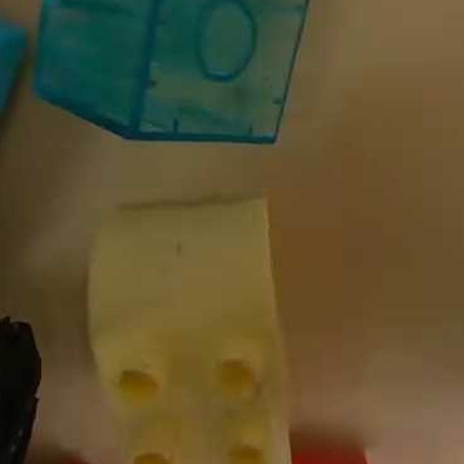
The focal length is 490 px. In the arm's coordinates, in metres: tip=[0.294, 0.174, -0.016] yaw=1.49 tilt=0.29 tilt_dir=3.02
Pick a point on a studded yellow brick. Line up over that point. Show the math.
Studded yellow brick: at (184, 287)
Spot straight below the gripper: (275, 350)
Error right in the picture ≈ -0.017 m
Error up in the picture ≈ 0.014 m
Picture right, in the arm's axes = (cos(yaw), sin(yaw)) = (cos(1.49), sin(1.49)) = (0.081, 0.997)
Picture up, in the arm's axes = (-sin(yaw), cos(yaw)) = (-0.997, 0.081)
Move = error right × picture right + error up × picture up = -0.017 × (0.081, 0.997) + 0.014 × (-0.997, 0.081) = (-0.015, -0.016) m
New position = tip + move = (0.294, 0.174) + (-0.015, -0.016) = (0.279, 0.158) m
Length of the move = √((-0.015)² + (-0.016)²) = 0.022 m
Lined up already (within 0.02 m)? 0.022 ≥ 0.02, so no
